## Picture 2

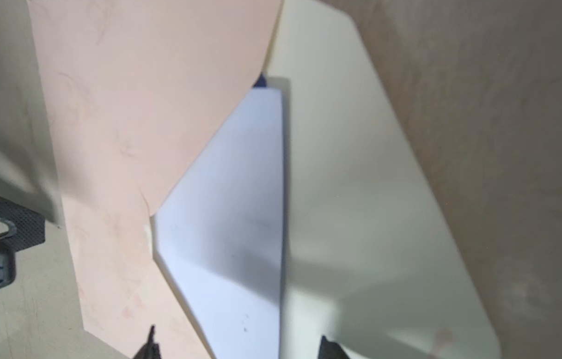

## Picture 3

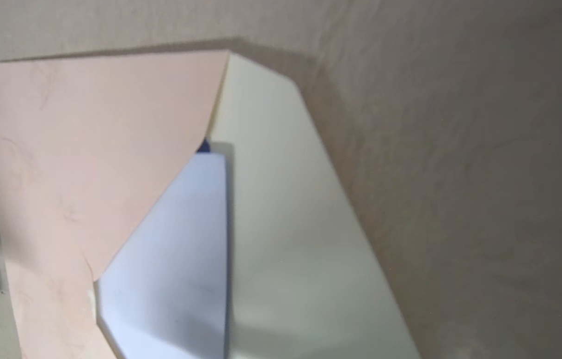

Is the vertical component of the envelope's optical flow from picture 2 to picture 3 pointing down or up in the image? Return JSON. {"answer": "down"}
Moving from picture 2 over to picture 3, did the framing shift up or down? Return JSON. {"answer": "up"}
